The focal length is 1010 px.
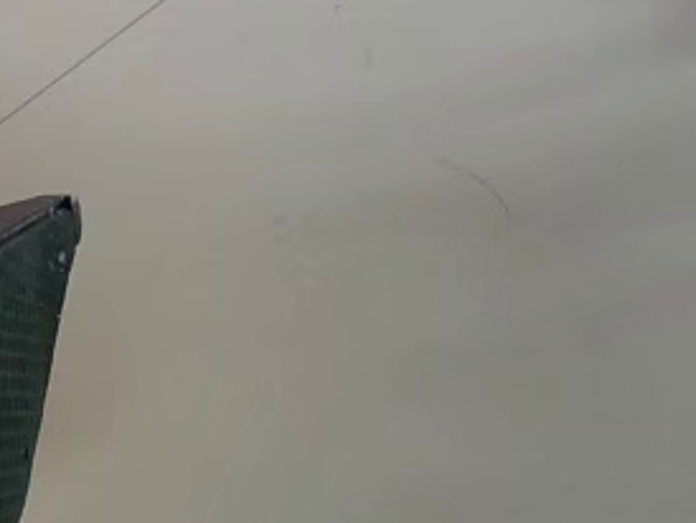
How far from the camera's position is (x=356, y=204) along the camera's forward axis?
0.26m

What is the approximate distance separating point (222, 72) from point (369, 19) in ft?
0.17

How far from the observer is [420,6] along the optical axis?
33.0cm

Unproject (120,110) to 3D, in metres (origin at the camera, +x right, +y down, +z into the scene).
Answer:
(-0.072, -0.048, 0.314)

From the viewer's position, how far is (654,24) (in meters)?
0.30

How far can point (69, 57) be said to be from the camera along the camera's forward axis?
344 mm

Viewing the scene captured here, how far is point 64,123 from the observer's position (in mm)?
313

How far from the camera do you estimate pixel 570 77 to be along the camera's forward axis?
0.942 feet

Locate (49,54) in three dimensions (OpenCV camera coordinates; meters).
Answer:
(-0.106, -0.074, 0.348)

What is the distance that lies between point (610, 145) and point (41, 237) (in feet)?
0.65

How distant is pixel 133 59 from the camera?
336mm

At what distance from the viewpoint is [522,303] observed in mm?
225

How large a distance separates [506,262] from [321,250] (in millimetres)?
46

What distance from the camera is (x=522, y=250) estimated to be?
238 mm

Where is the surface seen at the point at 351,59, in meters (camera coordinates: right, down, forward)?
(0.001, -0.064, 0.313)
